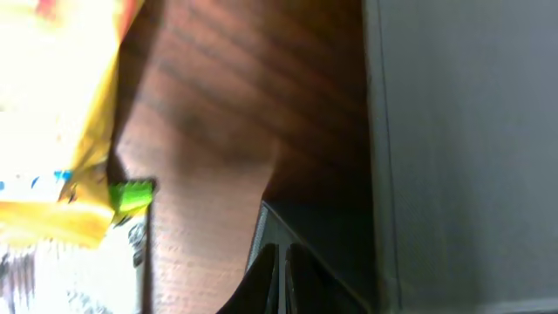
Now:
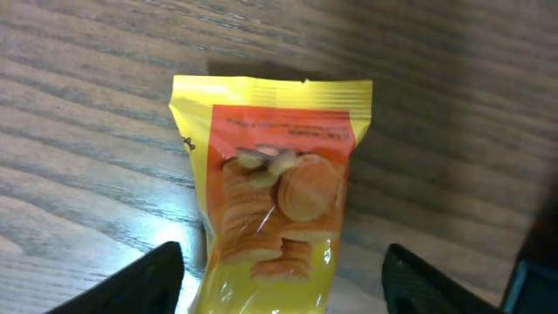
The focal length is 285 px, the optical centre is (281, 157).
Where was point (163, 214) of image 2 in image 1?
out of view
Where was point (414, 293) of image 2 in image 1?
on the gripper
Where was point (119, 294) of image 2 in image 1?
on the gripper
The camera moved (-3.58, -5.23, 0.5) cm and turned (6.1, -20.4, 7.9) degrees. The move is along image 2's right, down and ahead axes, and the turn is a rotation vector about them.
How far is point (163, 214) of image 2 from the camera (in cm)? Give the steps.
Same point in image 1: out of view, so can't triangulate
Estimated depth ~ 11.2 cm
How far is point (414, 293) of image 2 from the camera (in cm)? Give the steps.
Same point in image 1: it moves with the camera, so can't triangulate
Estimated depth ~ 7.4 cm
